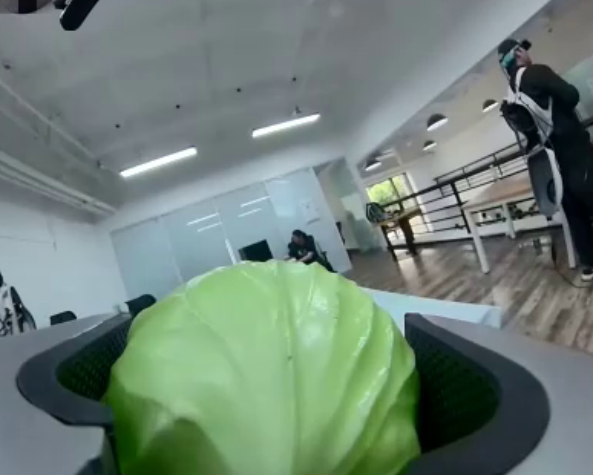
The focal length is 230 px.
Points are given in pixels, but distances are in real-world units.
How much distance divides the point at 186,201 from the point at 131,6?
3.182 metres

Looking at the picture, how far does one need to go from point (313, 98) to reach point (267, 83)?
1145 mm

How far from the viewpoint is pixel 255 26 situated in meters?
2.196

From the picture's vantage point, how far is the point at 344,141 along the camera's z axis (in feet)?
16.203

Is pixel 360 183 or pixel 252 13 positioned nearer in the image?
pixel 252 13

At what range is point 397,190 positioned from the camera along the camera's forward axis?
607.1 cm

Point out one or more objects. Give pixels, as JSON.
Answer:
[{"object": "round green cabbage", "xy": [264, 406]}]

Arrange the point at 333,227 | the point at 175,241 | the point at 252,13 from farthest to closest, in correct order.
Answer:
the point at 333,227, the point at 175,241, the point at 252,13

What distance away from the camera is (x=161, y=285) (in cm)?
376.6

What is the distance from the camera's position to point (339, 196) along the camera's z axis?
5.628 meters

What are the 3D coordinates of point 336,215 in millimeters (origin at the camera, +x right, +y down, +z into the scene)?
(1011, -547, 5847)

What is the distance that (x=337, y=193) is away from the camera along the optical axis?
18.524 ft

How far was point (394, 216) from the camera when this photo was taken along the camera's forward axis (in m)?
3.797

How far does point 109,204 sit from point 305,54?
4.460 m

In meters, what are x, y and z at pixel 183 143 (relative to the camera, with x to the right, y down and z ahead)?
(-2.081, -1.714, 3.719)

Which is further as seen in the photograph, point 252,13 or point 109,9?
point 252,13

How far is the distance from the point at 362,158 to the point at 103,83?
15.521 feet

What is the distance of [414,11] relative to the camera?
210.5 centimetres
